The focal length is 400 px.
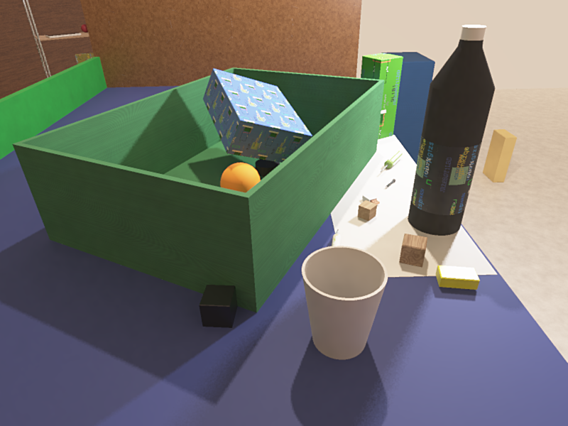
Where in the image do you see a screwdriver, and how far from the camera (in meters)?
(392,160), 0.880 meters

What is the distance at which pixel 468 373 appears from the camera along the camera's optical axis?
430 millimetres

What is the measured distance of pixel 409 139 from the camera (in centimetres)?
224.8

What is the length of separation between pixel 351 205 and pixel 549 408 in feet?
1.42

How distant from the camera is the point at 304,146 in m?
0.55

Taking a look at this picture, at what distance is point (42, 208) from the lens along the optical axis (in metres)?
0.63

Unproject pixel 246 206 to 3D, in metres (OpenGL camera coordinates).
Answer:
(-0.042, 0.007, -0.433)

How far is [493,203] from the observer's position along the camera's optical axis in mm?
2623

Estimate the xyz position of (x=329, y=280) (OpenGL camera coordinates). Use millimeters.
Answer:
(55, -81, -475)

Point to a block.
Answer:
[413, 250]

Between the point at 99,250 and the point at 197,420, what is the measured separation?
33.4 centimetres

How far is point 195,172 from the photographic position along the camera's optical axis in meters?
0.88

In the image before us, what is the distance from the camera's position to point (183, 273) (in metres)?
0.54

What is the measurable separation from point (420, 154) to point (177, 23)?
1.23m

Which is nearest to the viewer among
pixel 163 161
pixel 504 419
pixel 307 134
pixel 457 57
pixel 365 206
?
pixel 504 419

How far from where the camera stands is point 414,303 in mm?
523

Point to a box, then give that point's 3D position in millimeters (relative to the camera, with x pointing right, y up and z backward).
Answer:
[253,118], at (-56, 176, -733)

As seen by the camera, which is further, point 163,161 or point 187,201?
point 163,161

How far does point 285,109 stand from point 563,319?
65.81 inches

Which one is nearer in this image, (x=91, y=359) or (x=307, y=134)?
(x=91, y=359)
